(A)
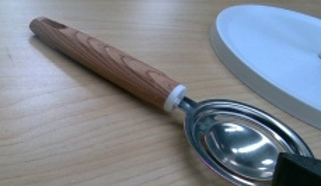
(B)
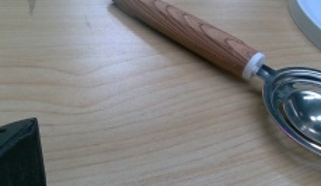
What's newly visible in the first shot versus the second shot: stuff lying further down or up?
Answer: up
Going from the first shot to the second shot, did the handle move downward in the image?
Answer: no
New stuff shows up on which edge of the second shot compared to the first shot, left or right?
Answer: left
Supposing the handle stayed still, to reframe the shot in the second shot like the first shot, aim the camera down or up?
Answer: up
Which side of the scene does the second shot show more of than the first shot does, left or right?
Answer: left
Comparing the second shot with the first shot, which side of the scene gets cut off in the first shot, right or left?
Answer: left
